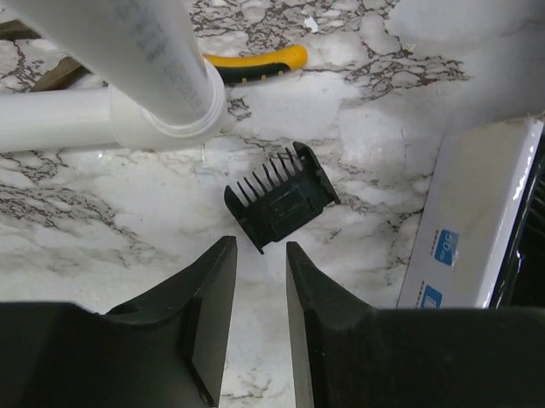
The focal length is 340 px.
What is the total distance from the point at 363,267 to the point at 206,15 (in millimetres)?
159

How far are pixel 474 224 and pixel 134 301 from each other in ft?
0.45

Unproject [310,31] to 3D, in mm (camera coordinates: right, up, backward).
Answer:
(20, 90, -180)

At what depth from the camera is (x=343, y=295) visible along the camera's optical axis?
8.5 cm

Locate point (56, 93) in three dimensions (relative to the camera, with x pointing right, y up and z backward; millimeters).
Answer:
(-95, 49, -149)

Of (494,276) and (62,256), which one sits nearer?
(494,276)

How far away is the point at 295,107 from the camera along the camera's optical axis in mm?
183

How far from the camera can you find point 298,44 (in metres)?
0.18

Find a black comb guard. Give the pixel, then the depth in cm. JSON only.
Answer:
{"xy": [281, 197], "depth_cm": 17.9}

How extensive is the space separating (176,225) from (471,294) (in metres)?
0.14

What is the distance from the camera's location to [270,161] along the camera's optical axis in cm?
18.3

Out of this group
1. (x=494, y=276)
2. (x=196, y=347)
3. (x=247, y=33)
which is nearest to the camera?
(x=196, y=347)

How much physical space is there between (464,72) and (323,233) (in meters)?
0.12

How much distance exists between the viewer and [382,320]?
0.03 m

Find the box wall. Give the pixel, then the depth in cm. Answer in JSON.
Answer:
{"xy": [480, 230], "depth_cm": 14.2}

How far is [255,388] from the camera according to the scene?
0.641 feet

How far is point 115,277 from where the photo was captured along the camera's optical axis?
18.3cm

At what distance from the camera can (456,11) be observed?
18.5 cm
